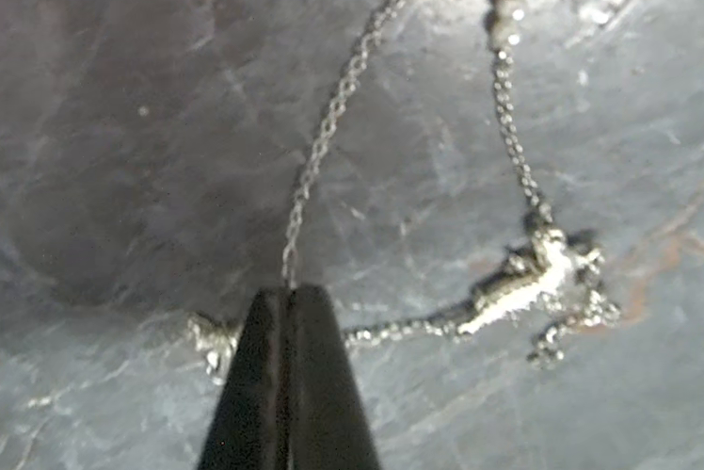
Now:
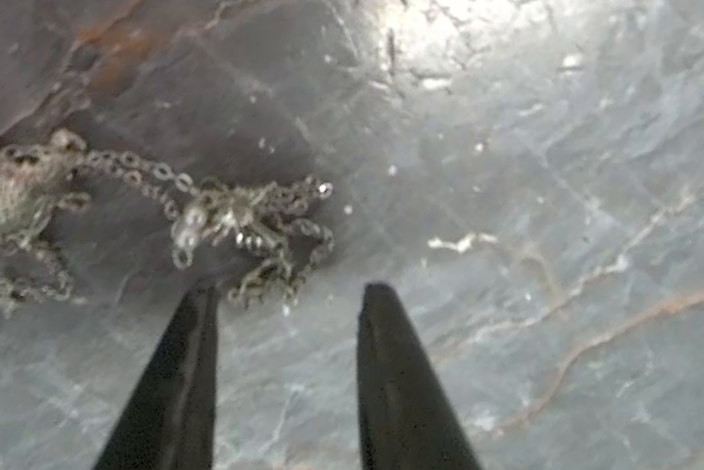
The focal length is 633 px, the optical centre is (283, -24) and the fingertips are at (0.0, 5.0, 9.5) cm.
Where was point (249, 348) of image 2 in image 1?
[536, 118]
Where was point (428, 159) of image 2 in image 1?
out of view
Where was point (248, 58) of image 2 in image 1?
out of view
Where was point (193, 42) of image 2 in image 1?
out of view
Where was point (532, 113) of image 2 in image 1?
out of view
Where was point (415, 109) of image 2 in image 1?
out of view
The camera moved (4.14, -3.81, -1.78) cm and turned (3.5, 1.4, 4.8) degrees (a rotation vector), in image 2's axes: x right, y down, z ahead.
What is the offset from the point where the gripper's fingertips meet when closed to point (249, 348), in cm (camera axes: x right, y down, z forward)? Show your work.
Same point in image 1: (536, 118)
Lens distortion: small
Without the rotation = (536, 118) rotated by (-3.5, -1.4, -4.8) degrees = (534, 136)
Disparity in x = 534 - 249 = 285 px
Pixels from centre = 534 - 283 = 251 px
Depth = (focal length * move right - pixels from centre * move ahead) / disparity = (633 * 4.14 - 251 * (-1.78)) / 285 = (2620.62 - (-446.78)) / 285 = 3067.4 / 285 = 10.8 cm
Right of the camera ~ -0.6 cm
Down from the camera ~ 6.0 cm
Offset = (right, down, depth) - fingertips = (-0.6, 6.0, 10.8) - (0.0, 5.0, 9.5) = (-0.6, 1.0, 1.3) cm
Between the fingers? maybe
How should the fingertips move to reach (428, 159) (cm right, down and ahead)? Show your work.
Same point in image 1: out of view, so can't triangulate
Depth ~ 10.3 cm
Right of the camera ~ 2.4 cm
Down from the camera ~ 2.8 cm
Offset = (right, down, depth) - fingertips = (2.4, 2.8, 10.3) - (0.0, 5.0, 9.5) = (2.4, -2.2, 0.8) cm
Between the fingers? no
